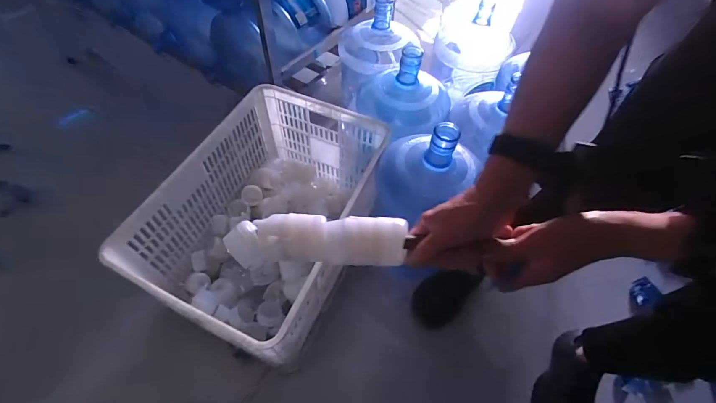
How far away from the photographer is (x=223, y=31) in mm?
1023

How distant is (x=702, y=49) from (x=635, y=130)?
4.91 inches

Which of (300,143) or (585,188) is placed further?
(300,143)

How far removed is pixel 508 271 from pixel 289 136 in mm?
831

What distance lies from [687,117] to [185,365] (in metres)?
1.160

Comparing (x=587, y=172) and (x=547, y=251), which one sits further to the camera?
(x=587, y=172)

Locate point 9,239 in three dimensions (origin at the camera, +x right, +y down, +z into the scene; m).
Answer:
(-1.145, 0.123, 1.066)

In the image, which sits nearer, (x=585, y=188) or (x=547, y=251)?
(x=547, y=251)

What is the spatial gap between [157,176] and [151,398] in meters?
0.923

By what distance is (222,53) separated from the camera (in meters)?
1.097

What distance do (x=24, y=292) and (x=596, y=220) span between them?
1.415 m

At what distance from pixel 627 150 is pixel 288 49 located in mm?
1147

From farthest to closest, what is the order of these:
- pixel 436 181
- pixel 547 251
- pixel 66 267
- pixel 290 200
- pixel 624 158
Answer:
pixel 66 267 → pixel 290 200 → pixel 436 181 → pixel 624 158 → pixel 547 251

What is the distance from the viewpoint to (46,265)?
1101mm

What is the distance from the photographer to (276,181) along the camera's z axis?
104.9 cm

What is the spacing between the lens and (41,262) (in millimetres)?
1098

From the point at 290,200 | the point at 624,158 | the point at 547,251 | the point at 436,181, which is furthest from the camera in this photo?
the point at 290,200

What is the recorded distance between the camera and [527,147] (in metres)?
0.374

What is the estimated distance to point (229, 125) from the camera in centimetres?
86.7

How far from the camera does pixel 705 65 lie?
49.4 centimetres

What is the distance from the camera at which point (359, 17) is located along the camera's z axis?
124.3cm

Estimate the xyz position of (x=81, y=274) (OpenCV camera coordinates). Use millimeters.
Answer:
(-976, 257, 1155)

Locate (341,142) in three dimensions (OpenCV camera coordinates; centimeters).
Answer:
(-4.8, -17.2, 97.4)
